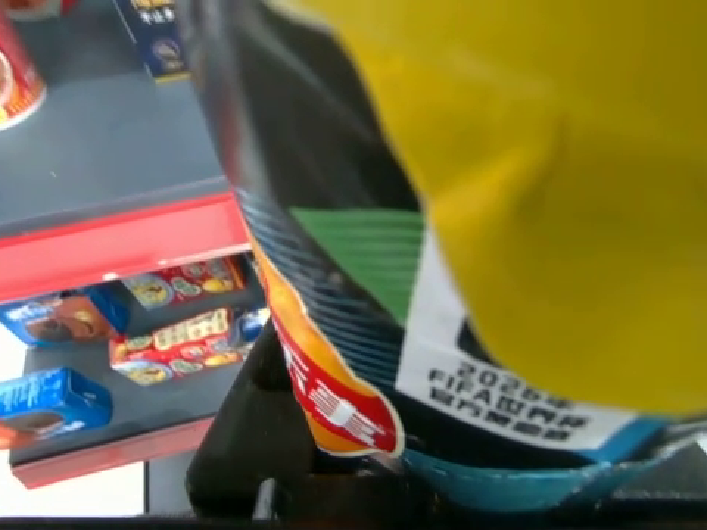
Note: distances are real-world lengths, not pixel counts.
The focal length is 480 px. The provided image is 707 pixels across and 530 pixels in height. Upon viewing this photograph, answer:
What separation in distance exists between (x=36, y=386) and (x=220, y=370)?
180 mm

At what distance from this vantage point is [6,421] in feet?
1.626

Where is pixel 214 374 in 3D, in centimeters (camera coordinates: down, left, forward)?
(12.9, 16.3, 57.6)

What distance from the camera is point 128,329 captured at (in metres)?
0.581

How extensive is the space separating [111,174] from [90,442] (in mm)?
376

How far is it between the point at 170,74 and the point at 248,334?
0.291 m

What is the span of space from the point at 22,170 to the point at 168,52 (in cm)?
11.5

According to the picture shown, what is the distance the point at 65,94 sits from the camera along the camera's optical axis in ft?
1.095

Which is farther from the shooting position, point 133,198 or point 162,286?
point 162,286

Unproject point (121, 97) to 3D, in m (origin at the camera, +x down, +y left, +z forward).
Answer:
(-0.112, 0.154, 0.330)

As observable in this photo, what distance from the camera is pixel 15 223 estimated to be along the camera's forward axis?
0.912ft

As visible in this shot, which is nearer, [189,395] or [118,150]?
[118,150]

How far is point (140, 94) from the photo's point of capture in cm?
33.0

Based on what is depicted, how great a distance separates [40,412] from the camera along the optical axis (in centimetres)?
49.2

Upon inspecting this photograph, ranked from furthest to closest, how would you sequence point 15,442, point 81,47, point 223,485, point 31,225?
point 15,442 → point 81,47 → point 31,225 → point 223,485

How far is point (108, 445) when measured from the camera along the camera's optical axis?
53.8 centimetres

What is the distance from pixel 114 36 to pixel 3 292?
0.202m

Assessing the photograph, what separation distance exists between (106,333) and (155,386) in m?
0.084

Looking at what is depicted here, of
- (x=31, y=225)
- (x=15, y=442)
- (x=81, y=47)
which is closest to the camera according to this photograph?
(x=31, y=225)

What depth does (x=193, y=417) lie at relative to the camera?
55.5 cm

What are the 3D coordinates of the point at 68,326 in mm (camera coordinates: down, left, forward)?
(70, 323, 563)

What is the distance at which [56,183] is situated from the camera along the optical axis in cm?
29.2

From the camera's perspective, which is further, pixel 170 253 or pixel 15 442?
pixel 15 442
